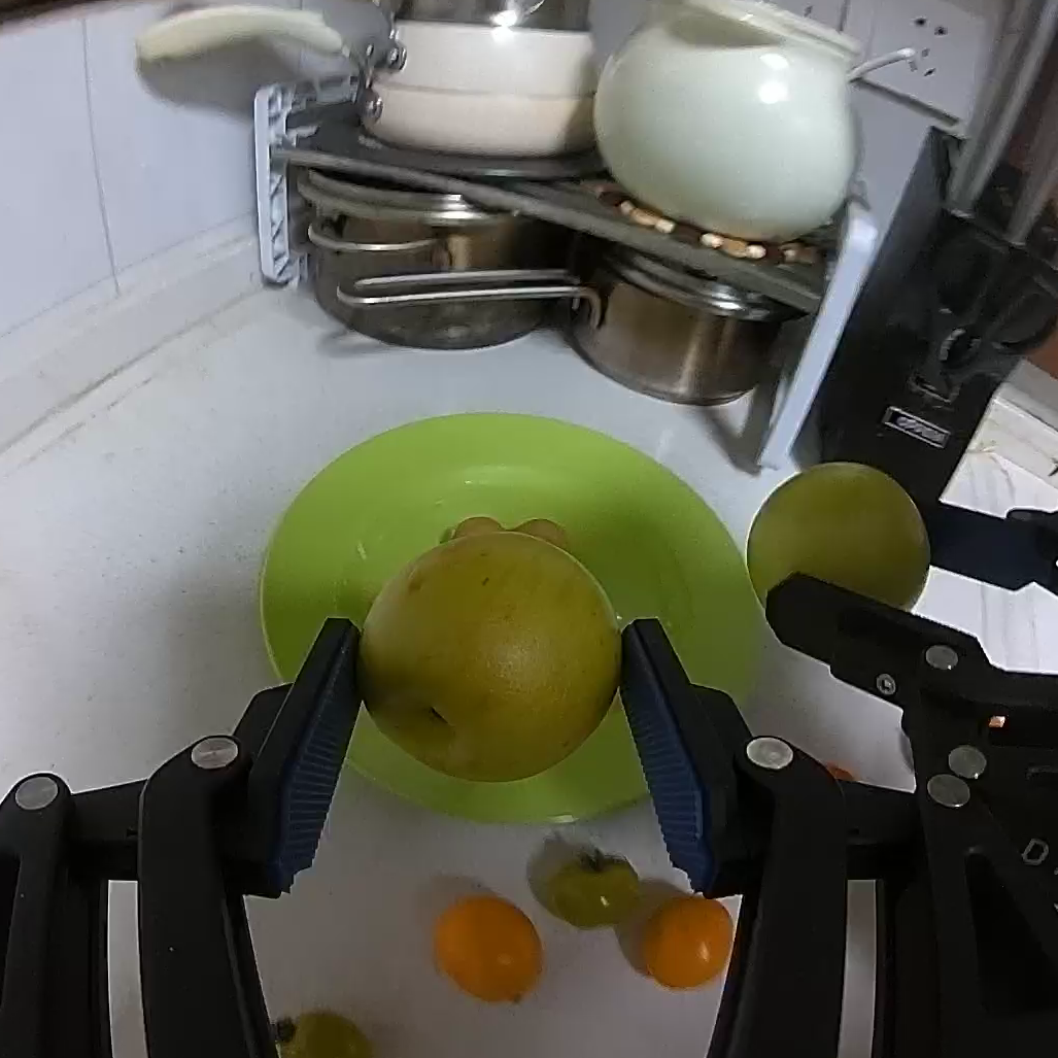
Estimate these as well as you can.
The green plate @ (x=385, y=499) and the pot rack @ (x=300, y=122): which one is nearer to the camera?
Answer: The green plate sits closer.
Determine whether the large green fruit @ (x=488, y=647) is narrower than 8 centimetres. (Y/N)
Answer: Y
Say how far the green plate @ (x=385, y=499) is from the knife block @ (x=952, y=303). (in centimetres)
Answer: ~30.8 centimetres
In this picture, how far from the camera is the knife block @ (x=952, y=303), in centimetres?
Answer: It's 25.1 centimetres away.
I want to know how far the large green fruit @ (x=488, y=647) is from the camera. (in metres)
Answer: Estimated at 0.098 metres.
